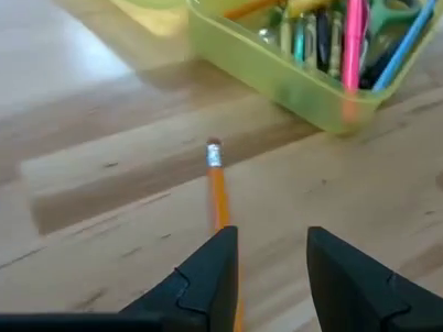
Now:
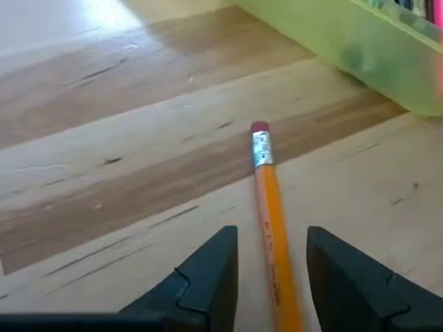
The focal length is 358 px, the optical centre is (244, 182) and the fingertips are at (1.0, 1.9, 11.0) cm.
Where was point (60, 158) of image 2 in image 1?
[75, 163]
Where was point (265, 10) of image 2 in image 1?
[222, 63]
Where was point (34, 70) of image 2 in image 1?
[57, 104]
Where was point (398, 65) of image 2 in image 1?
[312, 100]
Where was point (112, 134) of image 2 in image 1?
[111, 147]
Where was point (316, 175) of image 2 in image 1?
[253, 174]
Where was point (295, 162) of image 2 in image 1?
[238, 165]
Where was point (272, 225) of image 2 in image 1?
[218, 209]
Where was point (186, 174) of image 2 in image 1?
[161, 173]
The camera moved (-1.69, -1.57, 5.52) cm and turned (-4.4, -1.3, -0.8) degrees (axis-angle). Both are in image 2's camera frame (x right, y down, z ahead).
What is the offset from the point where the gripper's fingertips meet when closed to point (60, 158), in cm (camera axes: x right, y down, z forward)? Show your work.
Match in image 1: (75, 163)
Lens distortion: small
With the camera's turn undone = (75, 163) rotated by (4.4, 1.3, 0.8) degrees = (84, 133)
Parallax in y = 133 − 158 = -25 px
Pixels from centre = 133 − 182 = -49 px
Depth = (focal length × move down − pixels from centre × move ahead) ÷ parallax = (358 × (-1.57) − (-49) × 5.52) ÷ (-25) = (-562.06 − (-270.48)) ÷ (-25) = -291.58 ÷ (-25) = 11.7 cm
Right of the camera = (x − centre x) × depth ÷ focal length = (60 − 244) × 11.7 ÷ 358 = -6.0 cm
Down from the camera = (y − centre y) × depth ÷ focal length = (158 − 182) × 11.7 ÷ 358 = -0.8 cm
Offset = (right, down, depth) − fingertips = (-6.0, -0.8, 11.7) − (1.0, 1.9, 11.0) = (-7.0, -2.7, 0.7) cm
Is that point where the fingertips would close? no
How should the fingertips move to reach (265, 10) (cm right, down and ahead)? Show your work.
Match in image 1: (222, 63)
Lens distortion: small
With the camera's turn undone = (222, 63) rotated by (4.4, 1.3, 0.8) degrees = (232, 32)
Parallax in x = 232 − 265 = -33 px
Pixels from centre = 232 − 244 = -12 px
Depth = (focal length × move right − pixels from centre × move ahead) ÷ parallax = (358 × (-1.69) − (-12) × 5.52) ÷ (-33) = (-605.02 − (-66.24)) ÷ (-33) = -538.78 ÷ (-33) = 16.3 cm
Right of the camera = (x − centre x) × depth ÷ focal length = (265 − 244) × 16.3 ÷ 358 = 1.0 cm
Down from the camera = (y − centre y) × depth ÷ focal length = (10 − 182) × 16.3 ÷ 358 = -7.8 cm
Offset = (right, down, depth) − fingertips = (1.0, -7.8, 16.3) − (1.0, 1.9, 11.0) = (0.0, -9.7, 5.3) cm
Is that point where the fingertips would close? no
